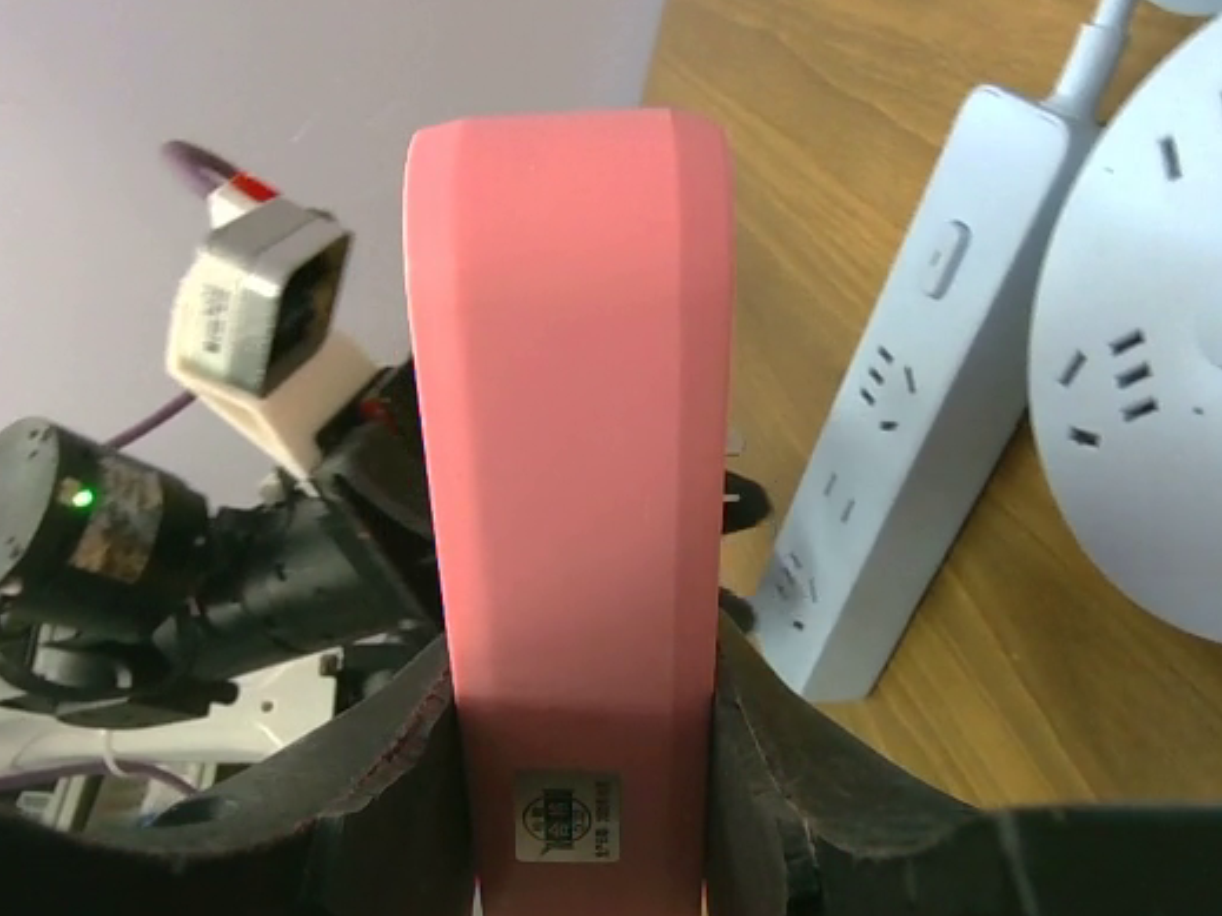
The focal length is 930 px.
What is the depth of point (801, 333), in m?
0.354
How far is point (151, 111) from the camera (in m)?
0.610
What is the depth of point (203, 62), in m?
0.599
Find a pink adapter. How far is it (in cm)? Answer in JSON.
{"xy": [568, 236], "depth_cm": 8.4}
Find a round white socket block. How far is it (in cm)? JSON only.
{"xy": [1201, 373], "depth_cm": 14.8}
